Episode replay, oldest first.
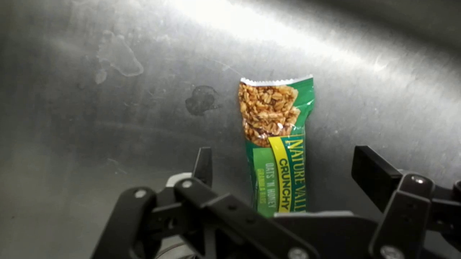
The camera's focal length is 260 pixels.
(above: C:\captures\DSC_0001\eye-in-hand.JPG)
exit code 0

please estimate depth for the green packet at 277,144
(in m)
0.17 meters
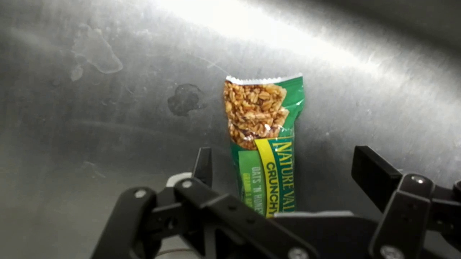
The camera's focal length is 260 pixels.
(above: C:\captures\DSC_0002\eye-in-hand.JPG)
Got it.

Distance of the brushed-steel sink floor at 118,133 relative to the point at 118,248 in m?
0.12 meters
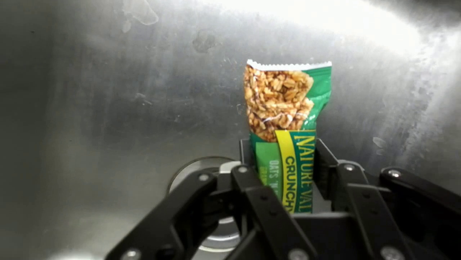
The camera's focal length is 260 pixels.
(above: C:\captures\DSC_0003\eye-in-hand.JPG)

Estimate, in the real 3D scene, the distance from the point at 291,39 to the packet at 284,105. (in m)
0.12 meters
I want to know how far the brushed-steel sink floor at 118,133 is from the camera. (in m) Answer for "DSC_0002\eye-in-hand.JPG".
0.18 meters
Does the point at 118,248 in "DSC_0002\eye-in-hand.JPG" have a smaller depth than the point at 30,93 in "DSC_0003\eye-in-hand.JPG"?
yes
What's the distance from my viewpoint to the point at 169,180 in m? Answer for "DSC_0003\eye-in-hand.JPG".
0.28 meters
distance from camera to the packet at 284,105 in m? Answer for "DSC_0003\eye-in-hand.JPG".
0.15 meters
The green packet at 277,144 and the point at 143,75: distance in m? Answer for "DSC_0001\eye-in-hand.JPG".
0.11 meters
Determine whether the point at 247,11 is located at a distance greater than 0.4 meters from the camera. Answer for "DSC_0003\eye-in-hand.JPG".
no
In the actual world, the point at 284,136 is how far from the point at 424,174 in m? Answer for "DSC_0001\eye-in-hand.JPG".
0.12 meters
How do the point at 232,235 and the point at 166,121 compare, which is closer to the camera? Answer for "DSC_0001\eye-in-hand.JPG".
the point at 232,235
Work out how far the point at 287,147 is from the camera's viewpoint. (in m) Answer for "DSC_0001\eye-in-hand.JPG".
0.17 meters
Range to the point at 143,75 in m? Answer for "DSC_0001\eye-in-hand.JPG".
0.19 meters
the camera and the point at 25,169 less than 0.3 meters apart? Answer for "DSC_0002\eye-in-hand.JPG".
yes
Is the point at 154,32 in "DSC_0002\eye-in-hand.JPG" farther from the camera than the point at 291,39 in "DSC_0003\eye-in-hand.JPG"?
no
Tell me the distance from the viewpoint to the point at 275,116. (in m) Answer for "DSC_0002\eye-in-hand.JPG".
0.17 meters
